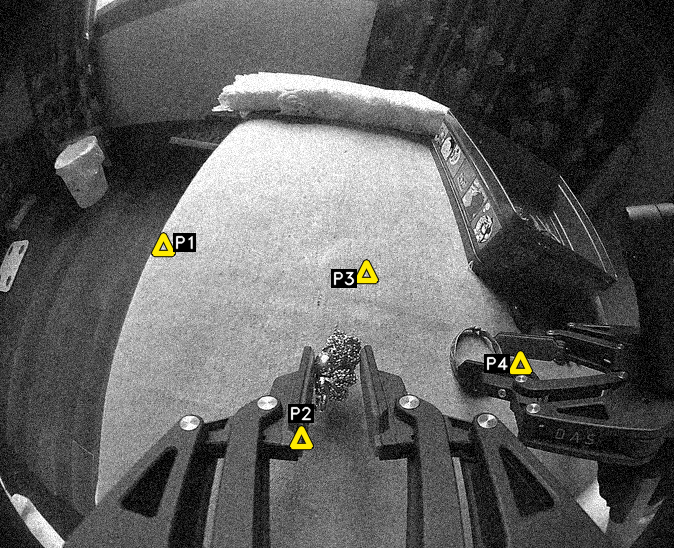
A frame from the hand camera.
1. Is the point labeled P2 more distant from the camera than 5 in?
No
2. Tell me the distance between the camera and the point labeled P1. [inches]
6.2 in
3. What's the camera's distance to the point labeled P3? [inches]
7.1 in
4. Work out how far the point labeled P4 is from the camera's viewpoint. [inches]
6.6 in
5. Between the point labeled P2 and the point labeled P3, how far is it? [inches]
5.0 in
